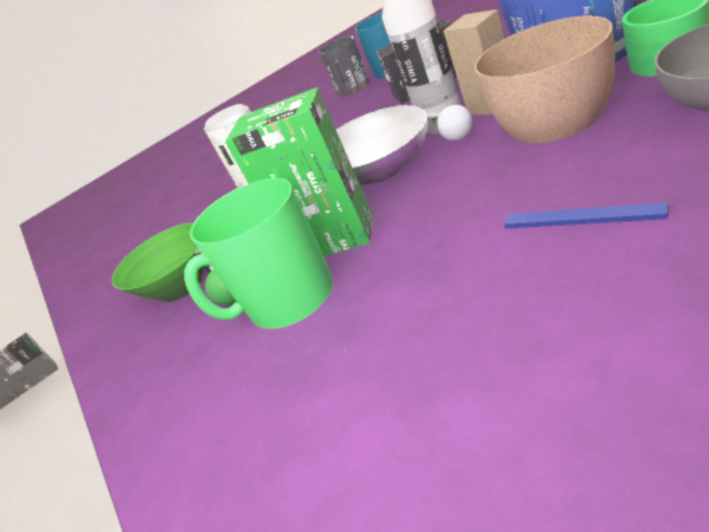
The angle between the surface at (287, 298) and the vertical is 4 deg.
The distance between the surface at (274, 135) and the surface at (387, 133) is 23.9 cm.
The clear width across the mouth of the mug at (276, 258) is 9.2 cm.
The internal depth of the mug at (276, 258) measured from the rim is 9.7 cm.
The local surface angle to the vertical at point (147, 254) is 30 deg.
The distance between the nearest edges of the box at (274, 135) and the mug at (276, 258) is 0.5 cm.
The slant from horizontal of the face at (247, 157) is 90 deg.
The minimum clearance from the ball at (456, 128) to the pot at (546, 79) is 2.7 cm.
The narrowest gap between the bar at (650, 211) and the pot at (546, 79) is 11.8 cm.
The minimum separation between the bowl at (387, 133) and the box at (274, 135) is 2.6 cm.
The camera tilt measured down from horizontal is 32 deg.
